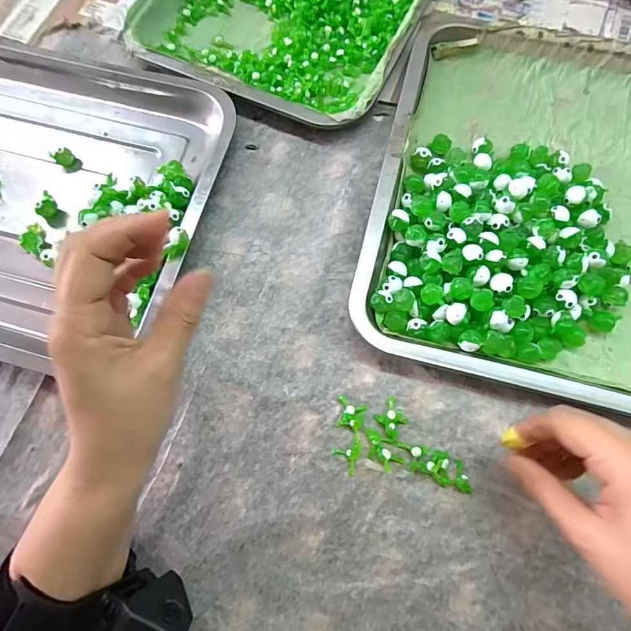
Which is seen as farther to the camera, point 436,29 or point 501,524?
point 436,29

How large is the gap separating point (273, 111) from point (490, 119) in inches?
7.41

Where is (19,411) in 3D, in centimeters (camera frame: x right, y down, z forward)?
(-20.9, 6.8, 29.2)

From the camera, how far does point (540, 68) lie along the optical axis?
36.5 cm

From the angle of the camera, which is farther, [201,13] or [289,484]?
[201,13]

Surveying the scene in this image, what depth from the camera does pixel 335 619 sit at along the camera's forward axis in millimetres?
251

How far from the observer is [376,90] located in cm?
34.6

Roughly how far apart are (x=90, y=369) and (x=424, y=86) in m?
0.35

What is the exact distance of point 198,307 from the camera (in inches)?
8.01

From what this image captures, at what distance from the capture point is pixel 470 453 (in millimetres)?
278

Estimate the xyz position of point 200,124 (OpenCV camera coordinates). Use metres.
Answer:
(-0.100, -0.165, 0.358)

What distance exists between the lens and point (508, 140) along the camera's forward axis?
0.35 metres

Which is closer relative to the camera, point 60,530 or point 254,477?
point 60,530

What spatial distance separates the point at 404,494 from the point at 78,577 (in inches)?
7.40

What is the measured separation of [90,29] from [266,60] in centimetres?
18.5

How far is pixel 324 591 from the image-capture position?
0.26 meters

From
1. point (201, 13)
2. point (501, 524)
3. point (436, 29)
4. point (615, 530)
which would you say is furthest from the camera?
point (201, 13)

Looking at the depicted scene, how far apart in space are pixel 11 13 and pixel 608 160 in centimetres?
57.2

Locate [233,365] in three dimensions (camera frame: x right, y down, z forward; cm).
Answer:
(-6.0, 3.6, 30.2)

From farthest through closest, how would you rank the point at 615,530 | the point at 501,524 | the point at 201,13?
1. the point at 201,13
2. the point at 501,524
3. the point at 615,530

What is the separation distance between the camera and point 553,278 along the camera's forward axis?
293mm

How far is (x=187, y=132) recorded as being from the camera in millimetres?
360

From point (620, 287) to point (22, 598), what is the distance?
403mm
